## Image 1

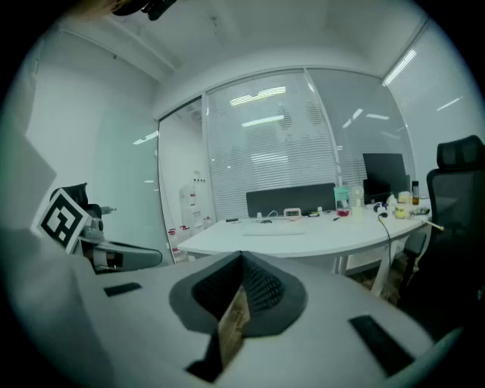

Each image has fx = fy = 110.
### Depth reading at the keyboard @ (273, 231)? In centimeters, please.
62.0 cm

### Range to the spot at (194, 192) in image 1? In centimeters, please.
223.7 cm

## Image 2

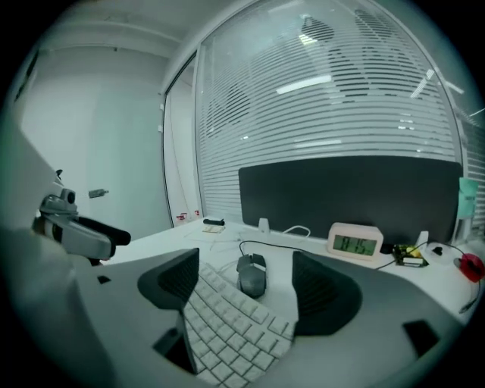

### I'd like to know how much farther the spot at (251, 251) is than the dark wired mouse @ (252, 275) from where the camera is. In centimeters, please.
12.9 cm

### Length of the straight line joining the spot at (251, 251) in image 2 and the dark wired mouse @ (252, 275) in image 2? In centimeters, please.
13.0 cm

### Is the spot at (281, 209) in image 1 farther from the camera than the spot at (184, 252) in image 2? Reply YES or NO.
YES

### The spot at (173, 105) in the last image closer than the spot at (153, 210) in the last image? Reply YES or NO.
NO

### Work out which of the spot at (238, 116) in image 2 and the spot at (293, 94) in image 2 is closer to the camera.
The spot at (293, 94) in image 2

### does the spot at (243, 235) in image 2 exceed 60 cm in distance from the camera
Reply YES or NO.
NO

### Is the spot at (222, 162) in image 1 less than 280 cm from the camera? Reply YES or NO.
YES

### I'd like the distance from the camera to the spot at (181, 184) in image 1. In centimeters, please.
226.2 cm

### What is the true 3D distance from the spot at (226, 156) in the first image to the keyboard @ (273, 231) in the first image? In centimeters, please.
87.1 cm

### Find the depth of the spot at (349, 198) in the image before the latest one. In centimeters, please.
79.8 cm

